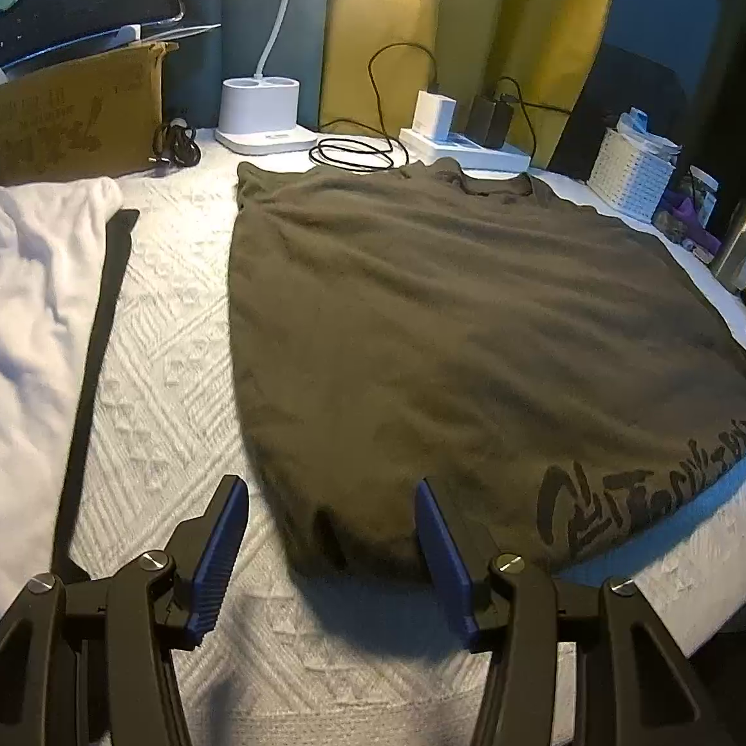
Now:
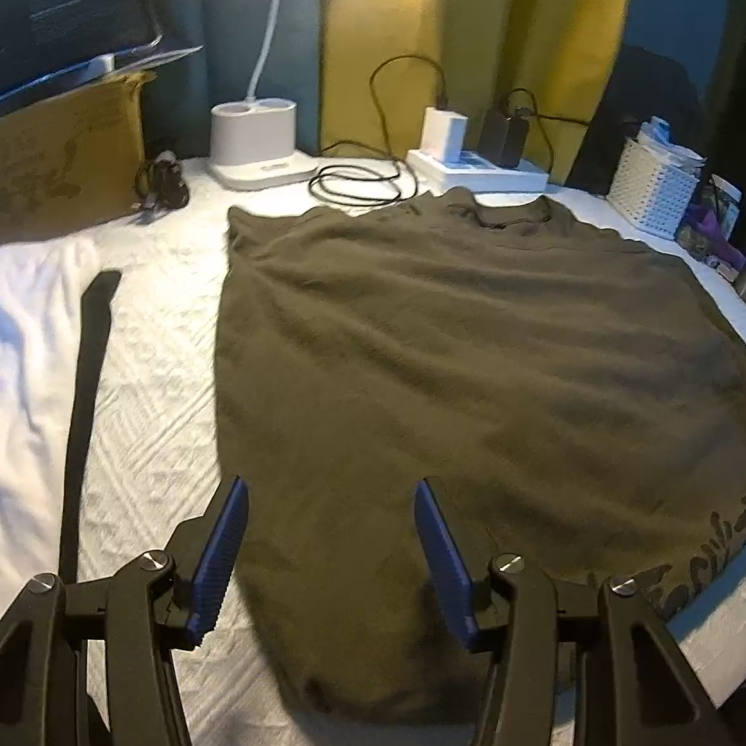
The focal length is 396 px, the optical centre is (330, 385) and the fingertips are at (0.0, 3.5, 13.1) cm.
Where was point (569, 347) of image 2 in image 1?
[545, 284]
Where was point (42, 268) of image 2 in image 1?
[69, 200]
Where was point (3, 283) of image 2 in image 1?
[30, 212]
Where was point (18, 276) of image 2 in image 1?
[45, 206]
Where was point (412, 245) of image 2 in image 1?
[404, 198]
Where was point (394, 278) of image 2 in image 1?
[388, 219]
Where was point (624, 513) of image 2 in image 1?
[603, 419]
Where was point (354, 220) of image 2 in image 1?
[353, 177]
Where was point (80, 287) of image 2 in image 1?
[106, 215]
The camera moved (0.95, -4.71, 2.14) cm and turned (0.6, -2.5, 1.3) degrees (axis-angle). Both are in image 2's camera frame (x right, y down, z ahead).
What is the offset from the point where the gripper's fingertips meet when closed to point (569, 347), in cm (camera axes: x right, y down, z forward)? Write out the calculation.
Match in image 1: (545, 284)
Lens distortion: too large to triangulate
Depth by eye ≈ 21.0 cm
Right of the camera ≈ 14.6 cm
Down from the camera ≈ -2.4 cm
From the fingertips = (right, down, depth) − fingertips = (14.6, -2.4, 21.0) − (0.0, 3.5, 13.1) = (14.6, -5.9, 7.9) cm
Would closing now pinch that exact spot? no
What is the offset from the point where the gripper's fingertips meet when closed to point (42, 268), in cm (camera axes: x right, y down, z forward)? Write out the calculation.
Match in image 1: (69, 200)
Lens distortion: too large to triangulate
Depth by eye ≈ 19.5 cm
Right of the camera ≈ -18.4 cm
Down from the camera ≈ -7.5 cm
From the fingertips = (right, down, depth) − fingertips = (-18.4, -7.5, 19.5) − (0.0, 3.5, 13.1) = (-18.4, -11.0, 6.4) cm
Would closing now pinch that exact spot? no
